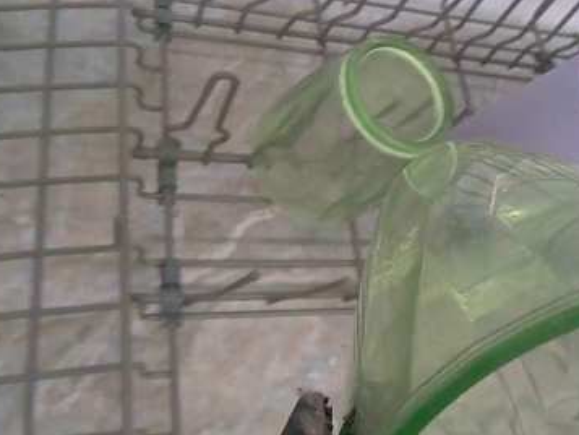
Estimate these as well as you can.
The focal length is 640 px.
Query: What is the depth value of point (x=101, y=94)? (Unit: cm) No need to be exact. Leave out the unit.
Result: 41
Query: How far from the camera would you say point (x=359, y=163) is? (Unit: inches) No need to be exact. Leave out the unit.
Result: 12
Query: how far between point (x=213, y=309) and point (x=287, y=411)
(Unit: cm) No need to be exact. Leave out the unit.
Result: 7
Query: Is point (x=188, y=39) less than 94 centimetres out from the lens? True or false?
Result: True
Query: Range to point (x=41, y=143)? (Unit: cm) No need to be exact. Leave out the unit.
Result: 38
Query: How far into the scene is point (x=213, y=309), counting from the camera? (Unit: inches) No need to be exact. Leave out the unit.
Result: 15
